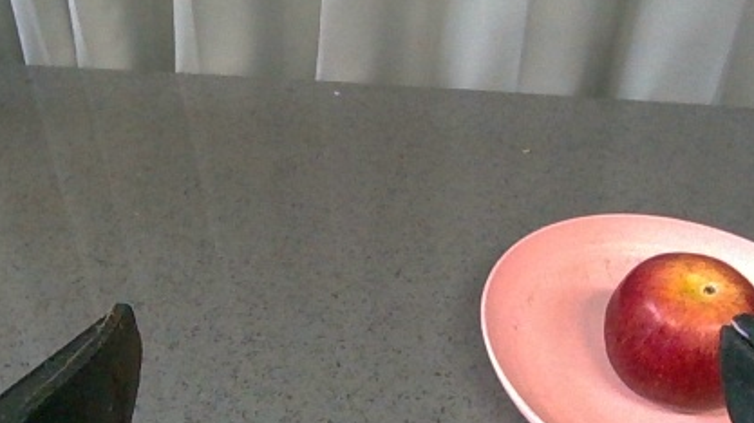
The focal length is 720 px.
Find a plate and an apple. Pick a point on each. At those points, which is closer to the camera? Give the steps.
Plate: pixel (545, 373), depth ≈ 40.4 cm
Apple: pixel (669, 308), depth ≈ 35.6 cm
Depths: 35.6 < 40.4
Closer: apple
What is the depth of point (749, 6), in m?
0.661
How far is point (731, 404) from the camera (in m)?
0.097
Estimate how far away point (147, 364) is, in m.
0.416
